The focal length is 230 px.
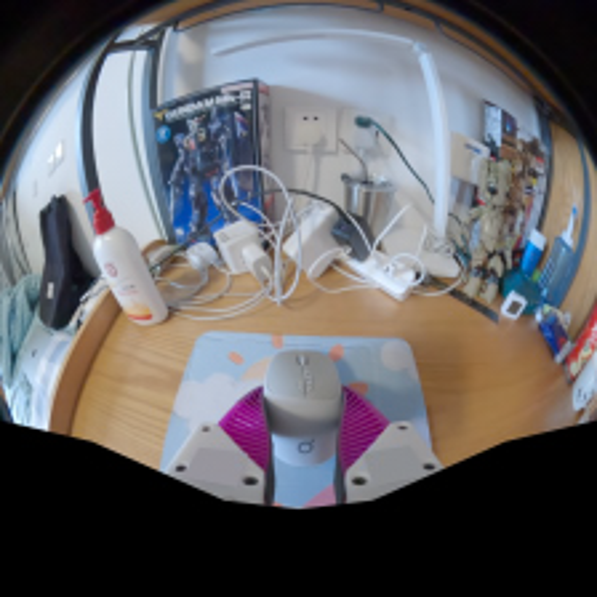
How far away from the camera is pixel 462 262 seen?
1.106 ft

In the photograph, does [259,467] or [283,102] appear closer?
[259,467]

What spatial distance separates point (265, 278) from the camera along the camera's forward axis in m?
0.33

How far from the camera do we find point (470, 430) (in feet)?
0.54

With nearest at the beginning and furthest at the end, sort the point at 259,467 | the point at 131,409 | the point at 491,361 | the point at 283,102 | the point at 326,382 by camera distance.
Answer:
the point at 259,467 < the point at 326,382 < the point at 131,409 < the point at 491,361 < the point at 283,102

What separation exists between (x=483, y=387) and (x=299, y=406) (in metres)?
0.24

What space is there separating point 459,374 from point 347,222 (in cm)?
23.5

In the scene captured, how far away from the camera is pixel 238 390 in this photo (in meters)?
0.22

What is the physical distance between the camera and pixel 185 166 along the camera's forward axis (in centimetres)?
30.5

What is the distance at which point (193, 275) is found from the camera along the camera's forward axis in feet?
1.19

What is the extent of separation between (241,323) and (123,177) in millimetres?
468

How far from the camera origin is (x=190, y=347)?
0.26 m

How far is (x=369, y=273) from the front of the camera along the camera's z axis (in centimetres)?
31.9

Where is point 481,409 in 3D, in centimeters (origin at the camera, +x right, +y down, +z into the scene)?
(21.1, 12.9, 18.0)

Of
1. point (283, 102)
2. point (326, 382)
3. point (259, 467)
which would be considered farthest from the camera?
point (283, 102)

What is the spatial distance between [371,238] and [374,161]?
17.6 cm

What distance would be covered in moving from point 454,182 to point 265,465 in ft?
1.63

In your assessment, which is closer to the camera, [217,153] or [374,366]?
[374,366]

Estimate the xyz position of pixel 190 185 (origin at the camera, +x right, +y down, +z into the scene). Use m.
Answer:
(-0.183, -0.190, 0.330)

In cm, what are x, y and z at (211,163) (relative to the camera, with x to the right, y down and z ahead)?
(-13.7, -21.1, 30.5)

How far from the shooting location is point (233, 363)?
0.25 m

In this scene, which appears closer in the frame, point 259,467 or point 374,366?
point 259,467

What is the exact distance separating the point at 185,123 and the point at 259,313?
32.2 cm
